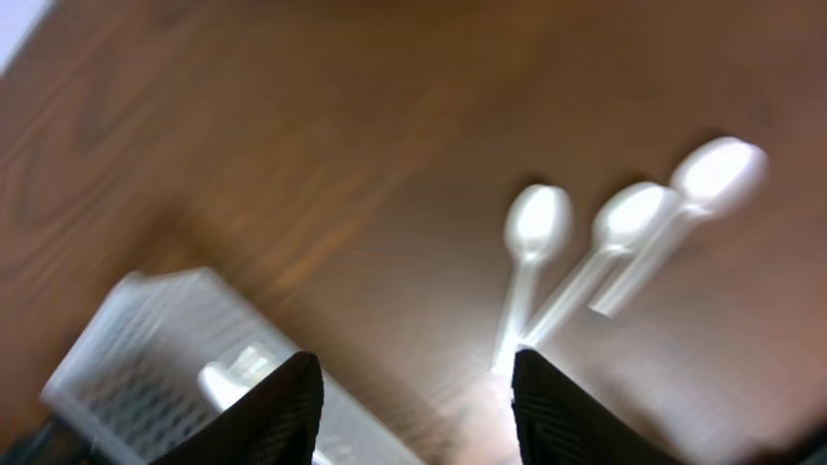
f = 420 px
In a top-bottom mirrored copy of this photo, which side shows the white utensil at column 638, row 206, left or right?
right
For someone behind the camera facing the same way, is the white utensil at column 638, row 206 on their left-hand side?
no
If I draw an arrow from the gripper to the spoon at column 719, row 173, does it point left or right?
right
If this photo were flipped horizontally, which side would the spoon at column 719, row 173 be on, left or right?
left
